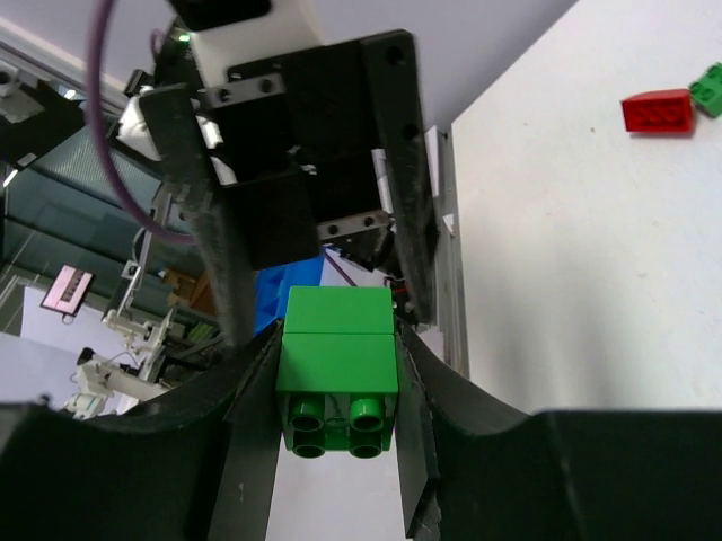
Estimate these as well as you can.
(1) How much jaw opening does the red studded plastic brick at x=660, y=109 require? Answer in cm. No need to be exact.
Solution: 4 centimeters
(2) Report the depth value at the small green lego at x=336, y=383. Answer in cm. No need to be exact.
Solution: 11 centimeters
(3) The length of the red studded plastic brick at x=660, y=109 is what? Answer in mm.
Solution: 59 millimeters
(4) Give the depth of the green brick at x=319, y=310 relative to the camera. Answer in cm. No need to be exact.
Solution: 13 centimeters
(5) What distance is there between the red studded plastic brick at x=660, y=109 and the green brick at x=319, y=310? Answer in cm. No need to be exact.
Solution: 41 centimeters
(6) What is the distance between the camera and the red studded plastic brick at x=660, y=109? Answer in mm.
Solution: 390 millimeters
